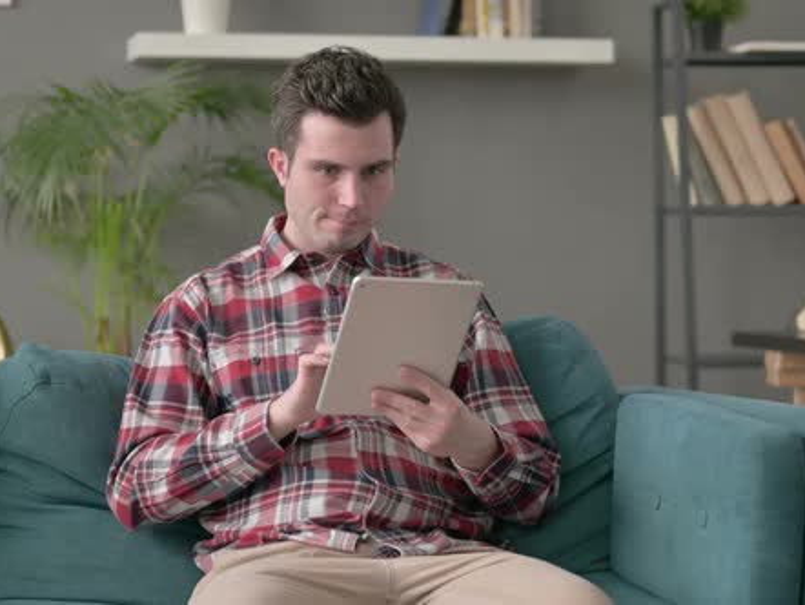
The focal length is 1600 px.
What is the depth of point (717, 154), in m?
3.90
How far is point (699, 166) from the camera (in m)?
3.91
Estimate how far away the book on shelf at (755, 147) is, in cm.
388.7
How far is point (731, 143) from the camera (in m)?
3.90
